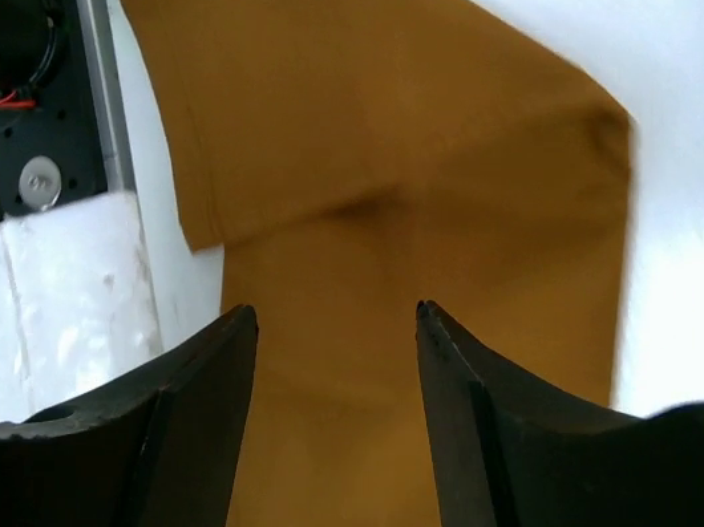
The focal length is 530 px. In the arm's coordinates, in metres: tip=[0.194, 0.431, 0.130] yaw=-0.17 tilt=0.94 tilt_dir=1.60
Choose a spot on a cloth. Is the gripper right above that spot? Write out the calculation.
Cloth: pixel (383, 150)
Where the gripper would land: (399, 295)
Gap right in the picture ≈ -0.007 m
Gap up in the picture ≈ 0.068 m
Picture right, in the arm's axes = (cos(yaw), sin(yaw)) = (cos(-0.17), sin(-0.17)) = (0.986, -0.169)
Picture up, in the arm's axes = (-sin(yaw), cos(yaw)) = (0.169, 0.986)
Move = gap right × picture right + gap up × picture up = -0.007 × (0.986, -0.169) + 0.068 × (0.169, 0.986) = (0.005, 0.068) m
Target = tip + move = (0.194, 0.431) + (0.005, 0.068) = (0.199, 0.499) m
Length of the move = √(0.005² + 0.068²) = 0.068 m
Lined up (within 0.02 m)? 0.068 ≥ 0.02, so no
